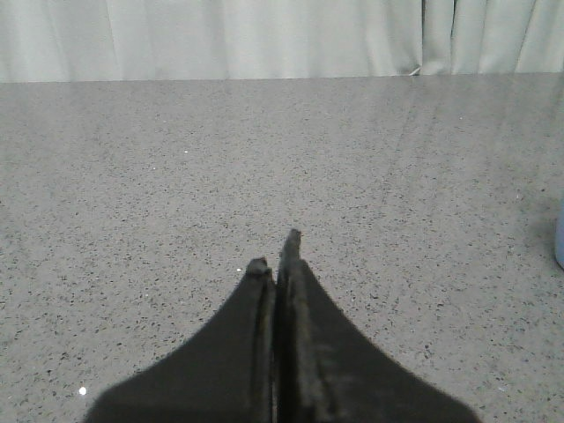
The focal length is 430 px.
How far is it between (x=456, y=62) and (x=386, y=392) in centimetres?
81.4

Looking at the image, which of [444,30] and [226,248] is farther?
[444,30]

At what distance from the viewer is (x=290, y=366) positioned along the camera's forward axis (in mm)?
83

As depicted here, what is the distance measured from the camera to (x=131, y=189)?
0.455 m

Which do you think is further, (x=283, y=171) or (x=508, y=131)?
(x=508, y=131)

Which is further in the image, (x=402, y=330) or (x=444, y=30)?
(x=444, y=30)

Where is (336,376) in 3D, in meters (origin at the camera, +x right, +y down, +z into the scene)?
(0.008, 0.028, 0.066)

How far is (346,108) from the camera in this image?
0.647 m

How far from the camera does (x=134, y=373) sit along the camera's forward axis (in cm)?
27.3

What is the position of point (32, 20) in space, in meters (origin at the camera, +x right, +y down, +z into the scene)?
(-0.401, -0.274, 0.696)

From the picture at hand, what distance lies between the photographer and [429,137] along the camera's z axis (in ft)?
1.835

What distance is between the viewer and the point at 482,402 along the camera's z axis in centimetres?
25.6

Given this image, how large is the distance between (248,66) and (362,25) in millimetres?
205

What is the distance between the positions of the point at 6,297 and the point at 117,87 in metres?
0.473

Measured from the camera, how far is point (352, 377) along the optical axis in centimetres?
6.6

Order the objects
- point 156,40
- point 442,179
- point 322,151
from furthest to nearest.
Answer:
point 156,40 > point 322,151 > point 442,179

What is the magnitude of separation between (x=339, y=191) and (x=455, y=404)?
39.4cm

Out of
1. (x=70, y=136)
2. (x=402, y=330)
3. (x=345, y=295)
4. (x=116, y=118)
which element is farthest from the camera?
(x=116, y=118)

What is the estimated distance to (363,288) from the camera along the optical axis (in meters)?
0.333

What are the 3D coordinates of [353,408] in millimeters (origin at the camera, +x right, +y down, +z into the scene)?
(9, 29, 58)

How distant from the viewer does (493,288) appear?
0.334 meters

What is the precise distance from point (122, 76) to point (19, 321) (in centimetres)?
53.6

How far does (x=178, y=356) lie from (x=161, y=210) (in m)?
0.366
